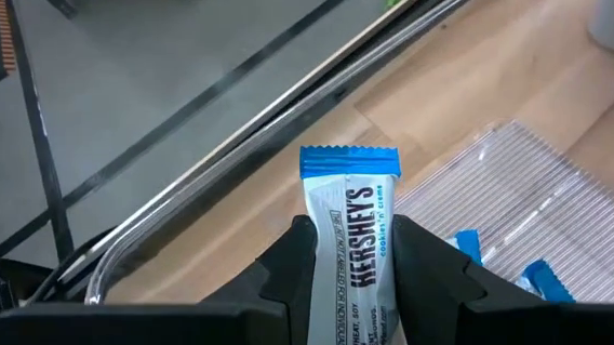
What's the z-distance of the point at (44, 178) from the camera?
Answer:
5.6 feet or so.
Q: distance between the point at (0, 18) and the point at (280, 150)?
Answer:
I'd say 11.4 feet.
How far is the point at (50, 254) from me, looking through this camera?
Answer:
Around 4.9 feet.
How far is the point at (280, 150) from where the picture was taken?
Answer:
Estimated at 0.9 feet.
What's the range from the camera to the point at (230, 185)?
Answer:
I'd say 0.8 feet.
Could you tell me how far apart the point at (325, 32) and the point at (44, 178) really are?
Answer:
About 5.0 feet, straight-line.
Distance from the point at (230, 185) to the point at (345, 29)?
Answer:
4.8 feet
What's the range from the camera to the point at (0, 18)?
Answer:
8.7 feet, roughly.
